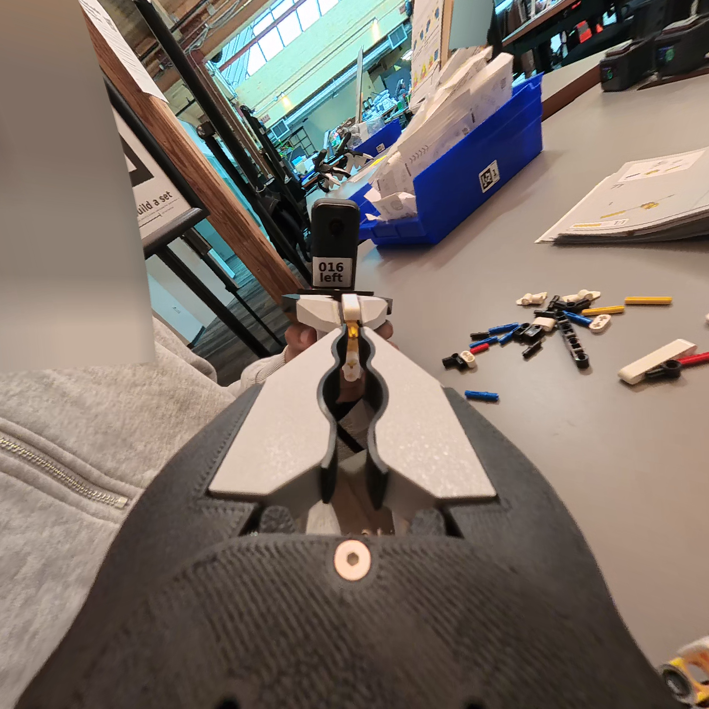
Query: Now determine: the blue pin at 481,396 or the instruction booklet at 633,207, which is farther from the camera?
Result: the instruction booklet
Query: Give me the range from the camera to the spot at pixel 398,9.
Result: approx. 479.2 cm
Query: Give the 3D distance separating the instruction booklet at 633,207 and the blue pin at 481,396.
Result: approx. 23.1 cm
